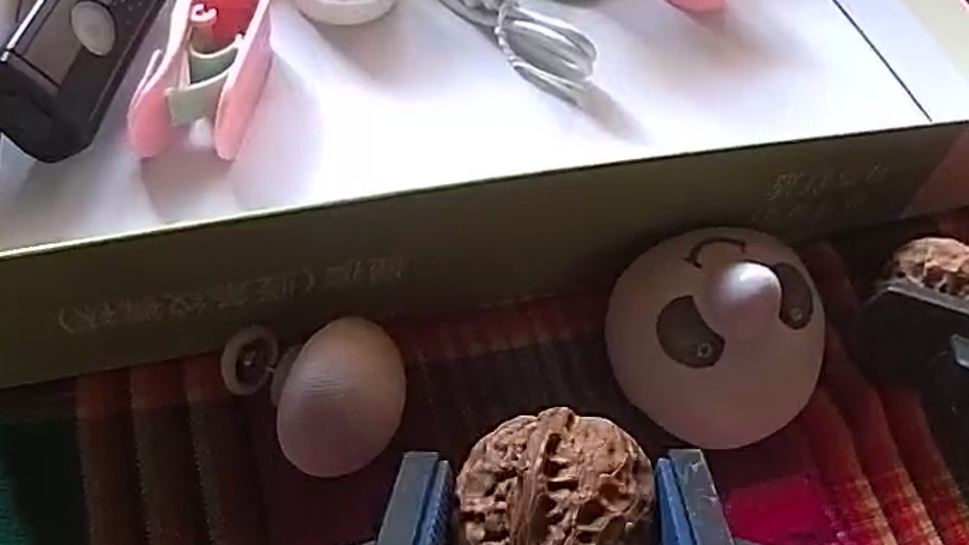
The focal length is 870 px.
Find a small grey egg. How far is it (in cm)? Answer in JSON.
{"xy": [341, 393], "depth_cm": 12.5}
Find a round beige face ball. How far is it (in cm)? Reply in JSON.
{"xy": [714, 337], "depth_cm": 14.4}
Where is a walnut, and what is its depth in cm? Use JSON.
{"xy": [552, 534], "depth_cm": 10.8}
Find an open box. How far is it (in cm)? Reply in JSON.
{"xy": [214, 273], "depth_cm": 12.8}
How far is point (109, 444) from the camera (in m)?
0.13
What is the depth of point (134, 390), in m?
0.14
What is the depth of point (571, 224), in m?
0.15
